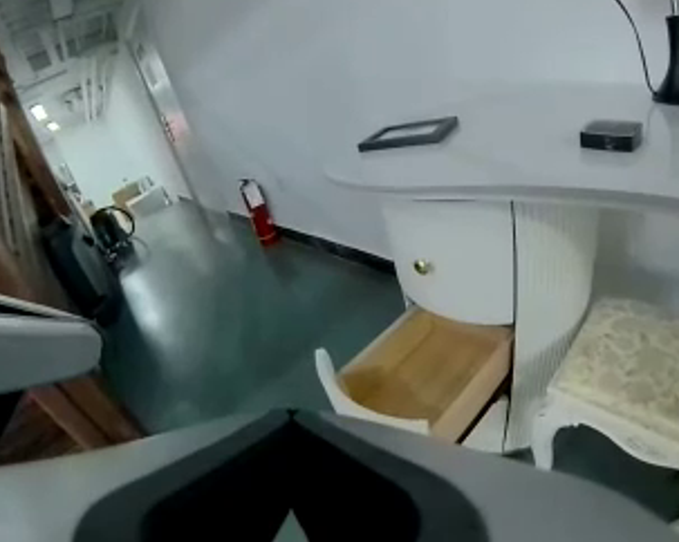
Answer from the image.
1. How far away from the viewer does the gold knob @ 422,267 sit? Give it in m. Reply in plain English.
The camera is separated from the gold knob @ 422,267 by 0.54 m.
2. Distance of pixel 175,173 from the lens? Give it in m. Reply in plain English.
Seen from the camera, pixel 175,173 lies at a depth of 3.72 m.
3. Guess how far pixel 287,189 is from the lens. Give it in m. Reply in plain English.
Relative to the camera, pixel 287,189 sits at a depth of 1.88 m.
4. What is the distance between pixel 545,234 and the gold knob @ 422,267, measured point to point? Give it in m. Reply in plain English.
Between pixel 545,234 and the gold knob @ 422,267, the distance is 0.19 m.
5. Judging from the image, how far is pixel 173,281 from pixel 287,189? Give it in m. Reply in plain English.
Going straight from pixel 173,281 to pixel 287,189 covers 1.04 m.
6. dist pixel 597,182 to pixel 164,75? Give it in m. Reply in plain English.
Pixel 597,182 and pixel 164,75 are 3.17 m apart.
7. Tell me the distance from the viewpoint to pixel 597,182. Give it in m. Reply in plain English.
Pixel 597,182 appears at a camera distance of 0.28 m.
